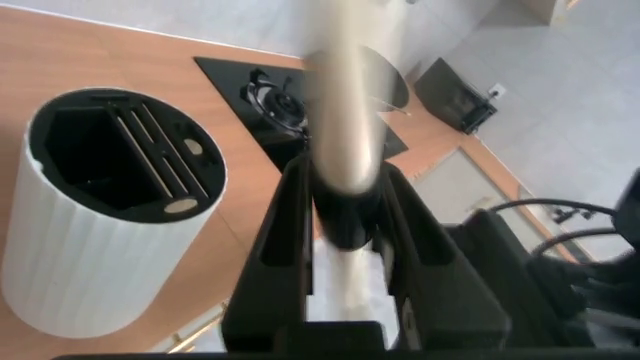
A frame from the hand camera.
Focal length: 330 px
Out of the surface at <172, 49> and the black gas hob at <270, 95>, the one further from the camera is the black gas hob at <270, 95>.
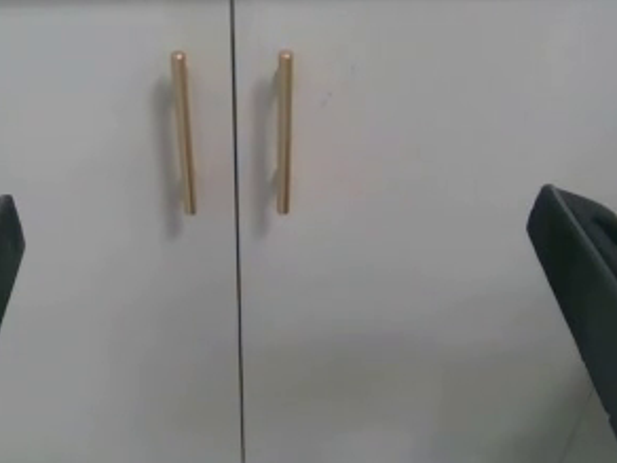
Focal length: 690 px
Out of the surface at <453, 172> and the surface at <455, 368>, the one further from the camera is the surface at <455, 368>.
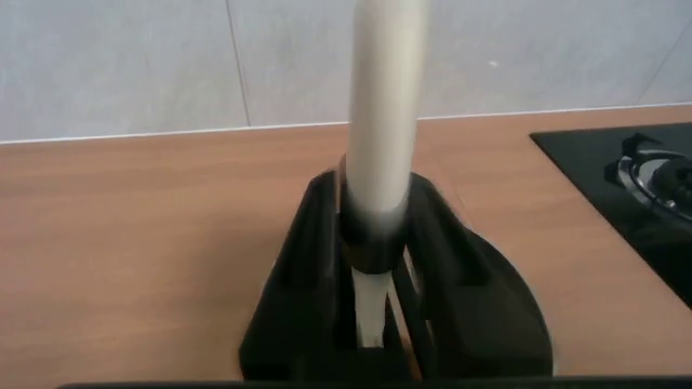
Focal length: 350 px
Out of the surface at <689, 92> and the black cooktop at <638, 178>, the one further from the camera is the surface at <689, 92>.
